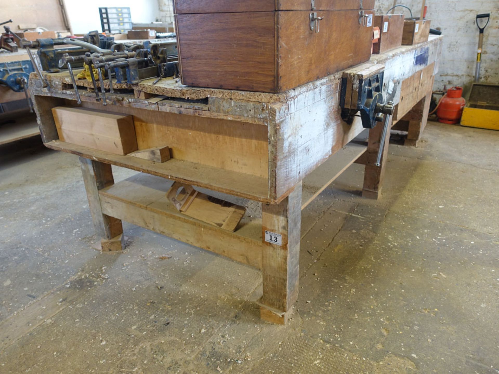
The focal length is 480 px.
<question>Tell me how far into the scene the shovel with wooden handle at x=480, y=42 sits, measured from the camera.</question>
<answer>184.3 in.</answer>
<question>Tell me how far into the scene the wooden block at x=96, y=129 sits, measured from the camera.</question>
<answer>78.2 in.</answer>
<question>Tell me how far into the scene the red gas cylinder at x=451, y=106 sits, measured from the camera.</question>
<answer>183.6 in.</answer>
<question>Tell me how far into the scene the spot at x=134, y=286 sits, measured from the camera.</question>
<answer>88.8 in.</answer>
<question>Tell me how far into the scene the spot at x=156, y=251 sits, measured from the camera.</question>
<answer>99.7 in.</answer>
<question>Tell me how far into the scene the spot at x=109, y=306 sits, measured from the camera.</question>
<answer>84.0 in.</answer>
